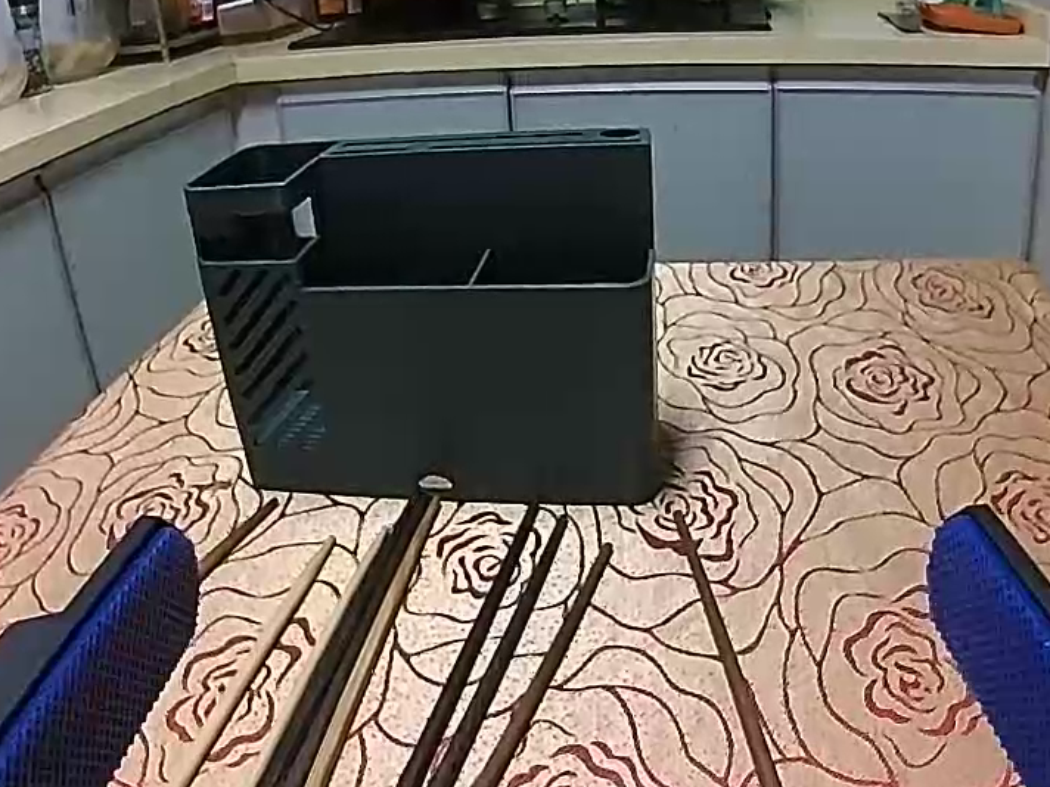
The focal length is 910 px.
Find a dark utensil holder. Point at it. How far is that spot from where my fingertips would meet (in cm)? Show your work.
Where the fingertips would meet: pixel (572, 523), depth ≈ 12.9 cm
Dark utensil holder: pixel (426, 313), depth ≈ 39.1 cm
Ahead = object depth - fingertip depth = 39.1 - 12.9 = 26.2 cm
Right of the fingertips ≈ -6.1 cm
Down from the fingertips ≈ -1.9 cm
Distance = √(ahead² + right² + down²) = √(26.2² + (-6.1)² + (-1.9)²) = 27.0 cm
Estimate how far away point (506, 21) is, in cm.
137.5
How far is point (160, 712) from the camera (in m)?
0.298
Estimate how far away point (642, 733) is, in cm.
28.9
